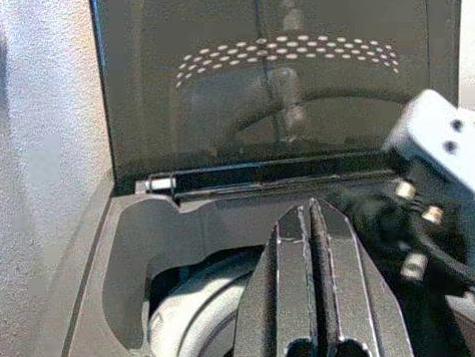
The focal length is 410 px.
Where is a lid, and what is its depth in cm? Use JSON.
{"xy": [254, 43], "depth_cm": 46.0}
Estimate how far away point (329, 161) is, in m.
0.492
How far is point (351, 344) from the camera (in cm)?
6.7
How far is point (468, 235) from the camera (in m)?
0.194
